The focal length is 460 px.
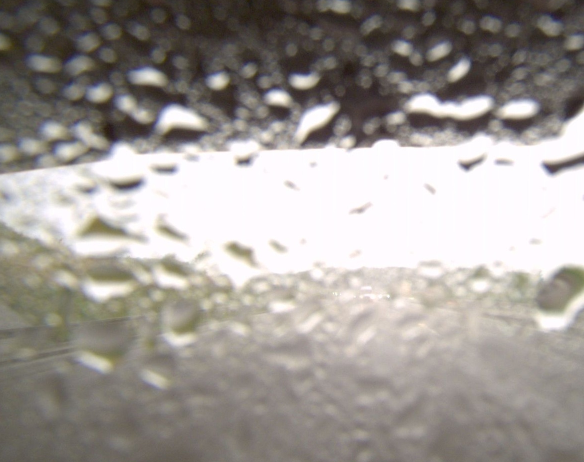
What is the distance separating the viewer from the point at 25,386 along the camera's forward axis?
9907 millimetres

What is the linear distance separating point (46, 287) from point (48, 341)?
536 centimetres

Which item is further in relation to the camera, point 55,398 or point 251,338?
point 251,338

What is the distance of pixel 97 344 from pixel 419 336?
37.8 ft

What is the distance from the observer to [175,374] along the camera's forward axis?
401 inches

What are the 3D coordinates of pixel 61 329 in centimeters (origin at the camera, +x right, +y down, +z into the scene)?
(-801, 371, 1778)

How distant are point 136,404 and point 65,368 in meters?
5.83

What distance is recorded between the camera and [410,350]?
470 inches

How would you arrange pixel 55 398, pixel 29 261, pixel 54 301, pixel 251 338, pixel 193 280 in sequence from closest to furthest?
pixel 55 398, pixel 251 338, pixel 54 301, pixel 29 261, pixel 193 280

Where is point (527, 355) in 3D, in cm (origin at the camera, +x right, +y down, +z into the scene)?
(573, 294, 988)

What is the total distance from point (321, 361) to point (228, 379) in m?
2.59

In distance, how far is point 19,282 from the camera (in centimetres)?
2320

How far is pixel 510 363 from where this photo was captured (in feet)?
29.2

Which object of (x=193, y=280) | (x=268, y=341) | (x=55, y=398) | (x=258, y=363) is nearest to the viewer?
(x=55, y=398)

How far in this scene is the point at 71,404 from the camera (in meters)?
7.76

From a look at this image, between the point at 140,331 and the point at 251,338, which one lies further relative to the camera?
the point at 140,331

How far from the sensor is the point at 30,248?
1151 inches

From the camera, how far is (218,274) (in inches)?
2336

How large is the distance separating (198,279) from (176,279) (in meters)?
4.11

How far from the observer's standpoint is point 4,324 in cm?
1950

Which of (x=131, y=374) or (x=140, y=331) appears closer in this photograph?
(x=131, y=374)

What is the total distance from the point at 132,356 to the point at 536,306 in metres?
15.8

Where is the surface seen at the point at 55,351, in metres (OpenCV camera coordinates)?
(-7.35, 3.99, 15.80)
